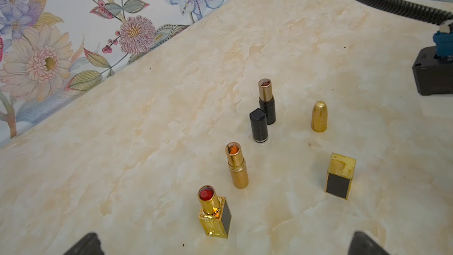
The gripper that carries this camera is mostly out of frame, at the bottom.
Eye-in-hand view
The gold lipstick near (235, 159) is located 17.0 cm from the end effector's fingertips.
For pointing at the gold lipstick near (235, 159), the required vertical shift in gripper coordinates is down.
